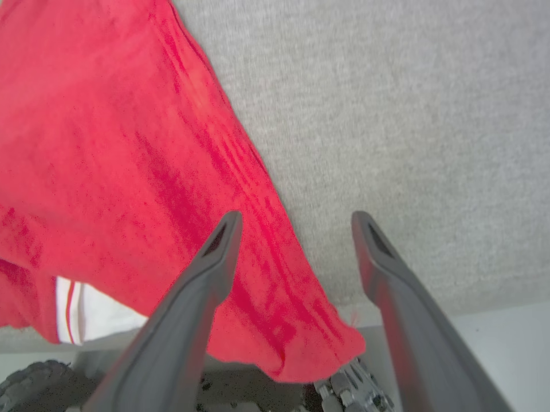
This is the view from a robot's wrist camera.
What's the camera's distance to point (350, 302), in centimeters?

The depth of point (350, 302) is 15.8 cm.

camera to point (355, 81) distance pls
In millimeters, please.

Relative to the camera, point (355, 81) sits at a depth of 153 mm.

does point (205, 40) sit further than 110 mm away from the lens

Yes.

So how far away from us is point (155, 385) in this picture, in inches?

The camera is separated from point (155, 385) by 2.2 in.

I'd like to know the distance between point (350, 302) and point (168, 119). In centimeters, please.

Point (350, 302) and point (168, 119) are 15.2 cm apart.

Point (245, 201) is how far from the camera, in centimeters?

Looking through the camera, point (245, 201) is about 16.0 cm away.

